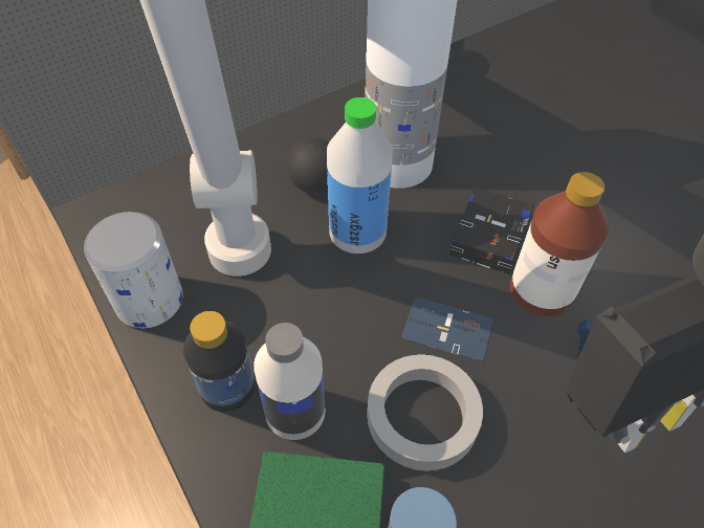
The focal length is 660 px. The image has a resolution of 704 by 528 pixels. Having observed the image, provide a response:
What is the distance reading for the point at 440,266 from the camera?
74.0 centimetres

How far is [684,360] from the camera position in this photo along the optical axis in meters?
0.255

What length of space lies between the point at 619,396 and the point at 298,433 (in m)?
0.394

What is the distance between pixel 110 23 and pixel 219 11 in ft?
0.516

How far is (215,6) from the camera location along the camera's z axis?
0.925 metres

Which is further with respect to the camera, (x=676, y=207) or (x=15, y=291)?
(x=15, y=291)

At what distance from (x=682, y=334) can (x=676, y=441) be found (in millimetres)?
441

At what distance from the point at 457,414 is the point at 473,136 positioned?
1.284 ft

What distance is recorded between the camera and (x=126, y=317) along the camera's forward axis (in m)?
0.672

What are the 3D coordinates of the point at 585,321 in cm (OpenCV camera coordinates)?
(23.9, 5.8, 68.0)

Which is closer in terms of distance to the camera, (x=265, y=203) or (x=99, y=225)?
(x=99, y=225)

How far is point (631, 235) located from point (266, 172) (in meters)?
0.442

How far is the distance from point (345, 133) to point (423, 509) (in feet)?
1.141

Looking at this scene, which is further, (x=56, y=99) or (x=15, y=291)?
(x=15, y=291)

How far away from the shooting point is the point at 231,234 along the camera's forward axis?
68.9 cm

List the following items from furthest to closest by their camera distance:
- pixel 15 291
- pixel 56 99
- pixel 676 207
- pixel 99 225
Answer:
pixel 15 291
pixel 56 99
pixel 676 207
pixel 99 225

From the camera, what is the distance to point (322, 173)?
0.758 meters

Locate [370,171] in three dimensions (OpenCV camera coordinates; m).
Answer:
(0.018, -0.091, 0.647)

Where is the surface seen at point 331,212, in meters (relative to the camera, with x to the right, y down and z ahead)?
(-0.023, -0.057, 0.719)

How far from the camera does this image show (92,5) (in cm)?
82.7

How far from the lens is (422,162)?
0.787m

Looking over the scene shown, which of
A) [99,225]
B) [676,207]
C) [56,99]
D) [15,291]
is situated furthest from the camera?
[15,291]

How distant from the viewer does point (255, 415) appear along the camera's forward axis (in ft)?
2.076
